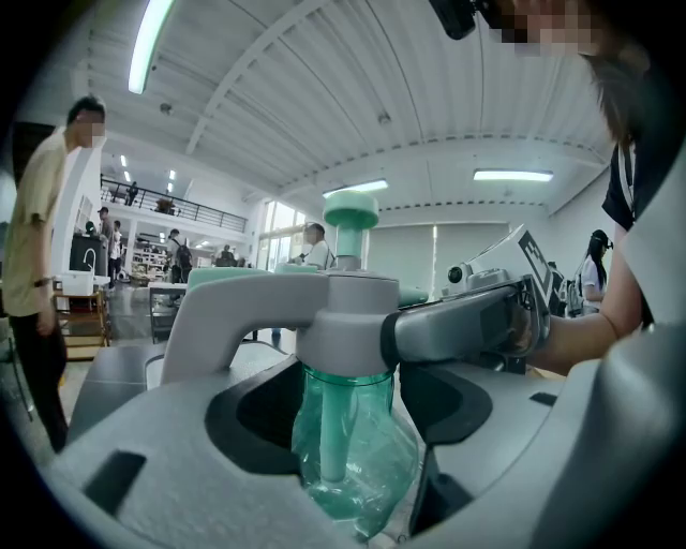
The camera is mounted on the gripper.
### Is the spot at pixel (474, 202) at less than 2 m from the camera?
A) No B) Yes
A) No

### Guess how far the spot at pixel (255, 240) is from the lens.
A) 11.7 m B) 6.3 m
B) 6.3 m

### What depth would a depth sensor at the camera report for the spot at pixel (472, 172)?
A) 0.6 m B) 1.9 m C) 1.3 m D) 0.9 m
B) 1.9 m

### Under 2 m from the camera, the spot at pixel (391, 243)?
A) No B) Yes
A) No

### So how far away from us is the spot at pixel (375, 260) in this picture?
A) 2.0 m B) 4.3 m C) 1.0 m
B) 4.3 m

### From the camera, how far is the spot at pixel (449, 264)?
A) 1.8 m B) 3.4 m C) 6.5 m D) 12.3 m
B) 3.4 m

